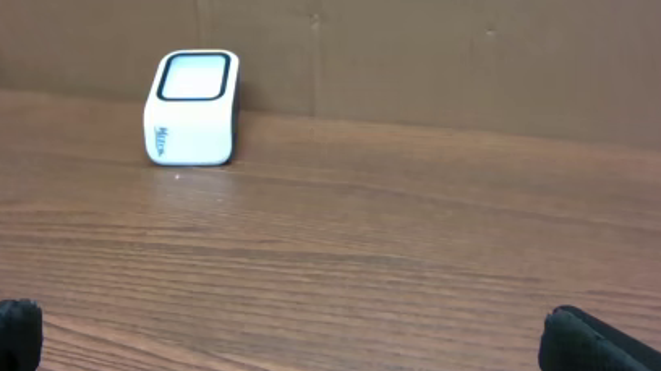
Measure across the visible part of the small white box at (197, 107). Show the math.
Real size ≈ 9.2 cm
Endpoints: (146, 107), (237, 107)
Size in the image = 237 - 146 = 91 px
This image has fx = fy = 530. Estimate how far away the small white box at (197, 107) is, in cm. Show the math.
Distance from the camera = focal length * real size / size in the image = 530 * 9.2 / 91 = 53.6 cm
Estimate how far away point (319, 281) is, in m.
0.38
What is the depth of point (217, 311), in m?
0.36
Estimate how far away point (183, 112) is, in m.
0.53
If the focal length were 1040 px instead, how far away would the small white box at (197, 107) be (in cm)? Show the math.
Distance from the camera = focal length * real size / size in the image = 1040 * 9.2 / 91 = 105.1 cm
